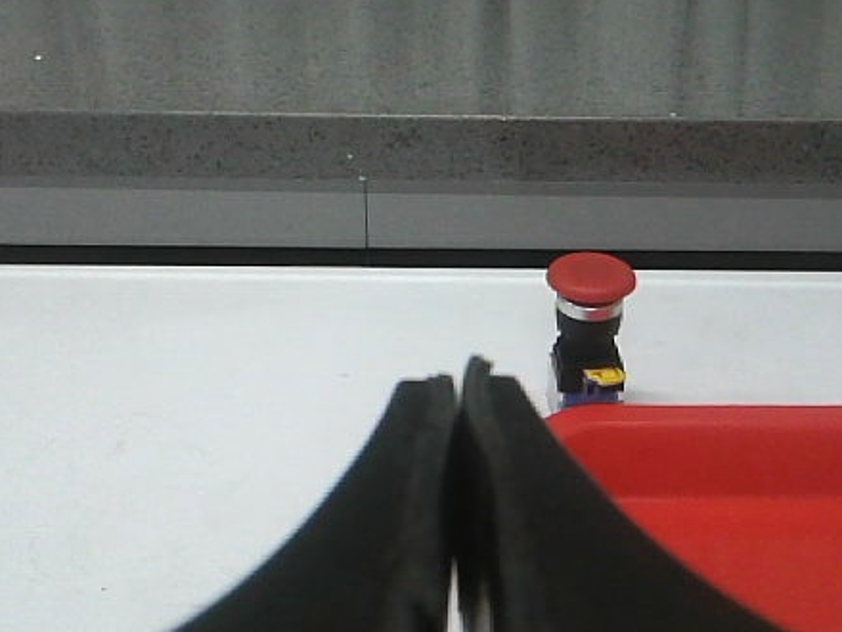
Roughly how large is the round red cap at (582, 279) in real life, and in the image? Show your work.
Physical size ~ 3.6 cm
Endpoints: (548, 279), (634, 279)
Size in the image = 634 - 548 = 86 px
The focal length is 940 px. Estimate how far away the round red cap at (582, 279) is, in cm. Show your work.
Depth = focal length * physical size / size in the image = 940 * 3.6 / 86 = 39.3 cm
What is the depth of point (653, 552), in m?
0.079
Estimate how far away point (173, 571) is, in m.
0.348
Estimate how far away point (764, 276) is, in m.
0.563
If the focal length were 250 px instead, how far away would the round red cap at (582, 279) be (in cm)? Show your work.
Depth = focal length * physical size / size in the image = 250 * 3.6 / 86 = 10.5 cm
